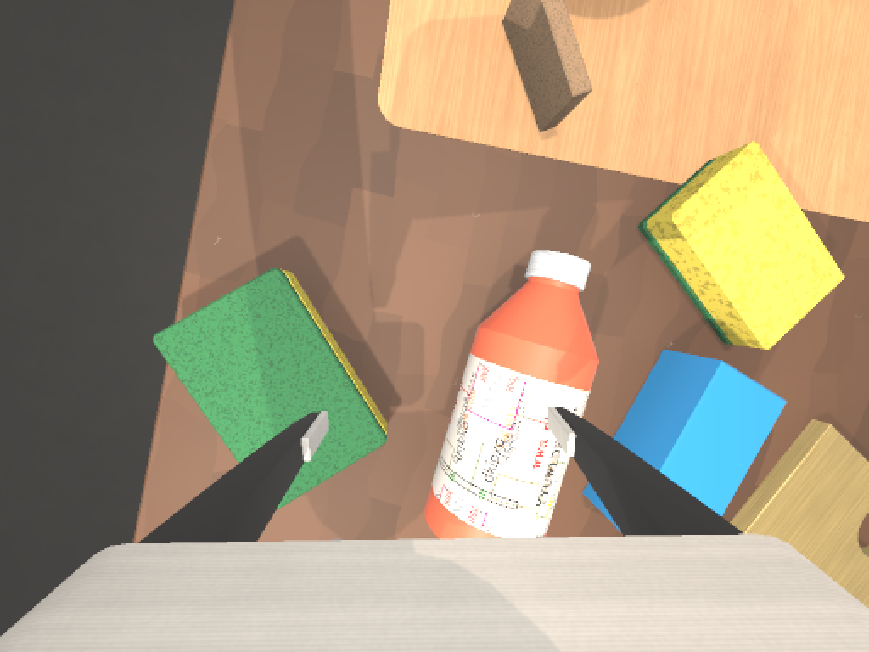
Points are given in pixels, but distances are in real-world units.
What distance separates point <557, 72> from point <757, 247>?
15 cm.
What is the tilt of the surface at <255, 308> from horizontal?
0 deg.
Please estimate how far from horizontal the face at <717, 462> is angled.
0 deg.
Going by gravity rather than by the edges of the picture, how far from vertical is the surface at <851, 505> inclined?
90 deg.
